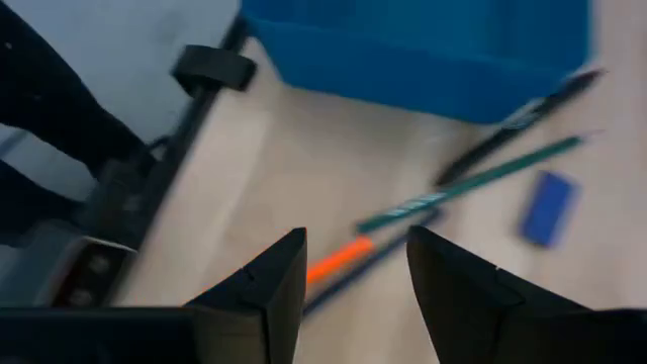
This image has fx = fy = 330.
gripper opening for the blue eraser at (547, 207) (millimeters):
24
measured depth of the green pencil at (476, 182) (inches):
8.2
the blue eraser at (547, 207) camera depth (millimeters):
197
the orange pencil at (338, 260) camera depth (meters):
0.195
